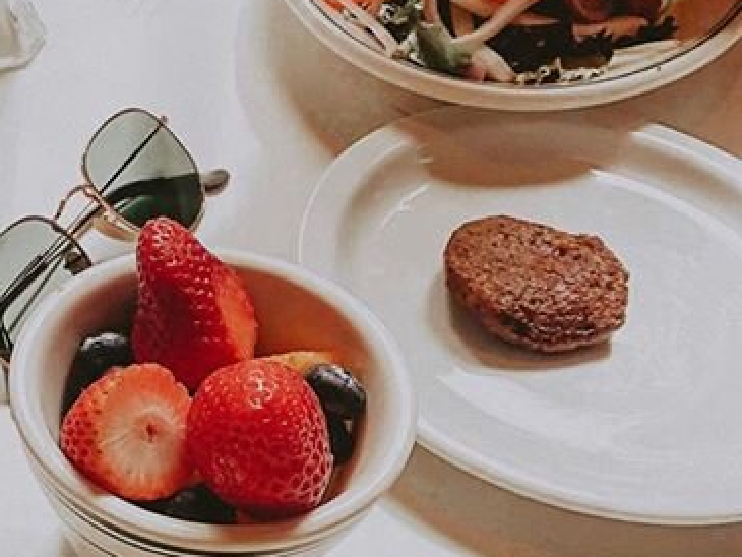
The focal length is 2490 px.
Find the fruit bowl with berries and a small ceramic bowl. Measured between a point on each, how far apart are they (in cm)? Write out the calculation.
Fruit bowl with berries: at (206, 419), depth ≈ 58.7 cm
Small ceramic bowl: at (210, 547), depth ≈ 58.5 cm
Gap across the image ≈ 3.0 cm
Depth gap = 58.7 - 58.5 = 0.2 cm
Distance = sqrt(gap across the image^2 + depth gap^2) = sqrt(3.0^2 + 0.2^2) = 3.0 cm
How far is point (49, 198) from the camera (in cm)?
73.7
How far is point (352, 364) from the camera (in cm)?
61.9
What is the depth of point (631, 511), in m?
0.64
